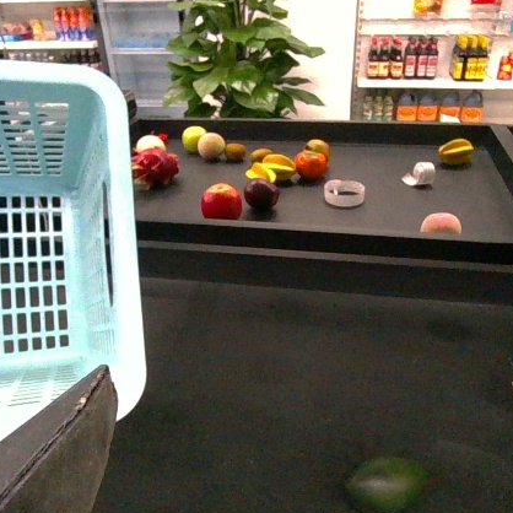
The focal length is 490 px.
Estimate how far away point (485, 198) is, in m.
1.154
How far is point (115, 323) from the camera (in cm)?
38.1
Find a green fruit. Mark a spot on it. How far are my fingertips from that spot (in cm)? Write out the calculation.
Where the fingertips would meet: at (305, 378), depth ≈ 10.0 cm
Green fruit: at (389, 485), depth ≈ 51.2 cm
Forward = object depth - fingertip depth = 51.2 - 10.0 = 41.2 cm
Right of the fingertips ≈ 12.1 cm
Down from the fingertips ≈ 20.6 cm
Straight-line distance = √(forward² + right² + down²) = √(41.2² + 12.1² + 20.6²) = 47.6 cm
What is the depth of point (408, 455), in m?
0.587
